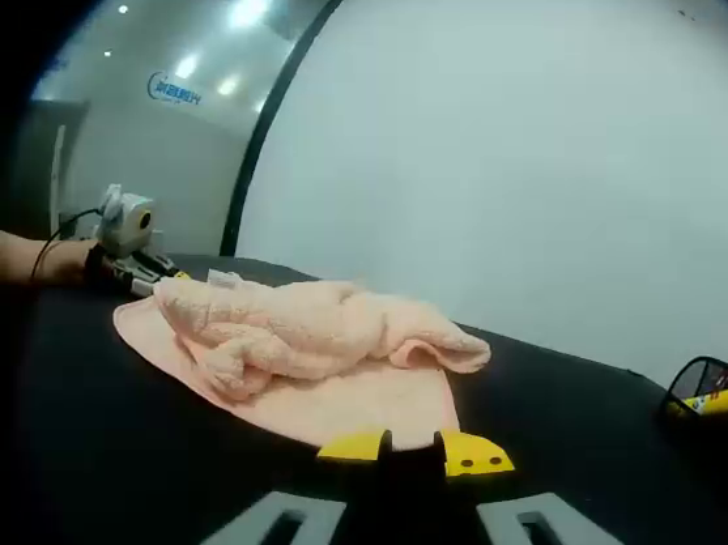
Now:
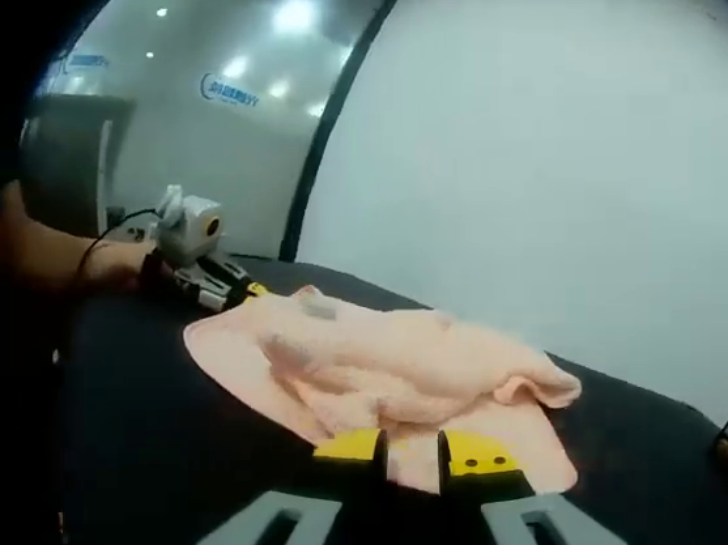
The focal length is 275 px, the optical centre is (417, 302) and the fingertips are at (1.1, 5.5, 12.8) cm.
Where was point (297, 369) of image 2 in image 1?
[188, 330]
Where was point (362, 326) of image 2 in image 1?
[254, 293]
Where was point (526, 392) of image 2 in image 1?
[425, 356]
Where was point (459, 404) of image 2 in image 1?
[341, 363]
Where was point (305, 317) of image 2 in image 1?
[206, 287]
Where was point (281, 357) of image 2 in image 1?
[178, 321]
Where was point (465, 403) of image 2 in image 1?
[350, 363]
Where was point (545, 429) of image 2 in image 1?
[439, 390]
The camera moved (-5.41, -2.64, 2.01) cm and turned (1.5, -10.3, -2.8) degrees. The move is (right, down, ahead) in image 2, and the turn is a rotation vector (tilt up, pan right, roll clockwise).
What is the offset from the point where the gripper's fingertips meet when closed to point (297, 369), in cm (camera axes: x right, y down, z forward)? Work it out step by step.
In image 1: (188, 330)
Lens distortion: too large to triangulate
Depth by eye ≈ 15.1 cm
Right of the camera ≈ -7.2 cm
Down from the camera ≈ 4.0 cm
From the fingertips = (right, down, depth) − fingertips = (-7.2, 4.0, 15.1) − (1.1, 5.5, 12.8) = (-8.3, -1.5, 2.3) cm
If I closed now, would that point be between the fingertips? no
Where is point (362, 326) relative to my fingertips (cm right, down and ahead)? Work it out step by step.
In image 1: (254, 293)
Lens distortion: too large to triangulate
Depth by eye ≈ 20.6 cm
Right of the camera = (x − centre x) × depth ÷ focal length = (362 − 417) × 20.6 ÷ 275 = -4.1 cm
Down from the camera = (y − centre y) × depth ÷ focal length = (326 − 302) × 20.6 ÷ 275 = 1.8 cm
From the fingertips = (right, down, depth) − fingertips = (-4.1, 1.8, 20.6) − (1.1, 5.5, 12.8) = (-5.2, -3.7, 7.8) cm
If I closed now, would that point be between the fingertips? no
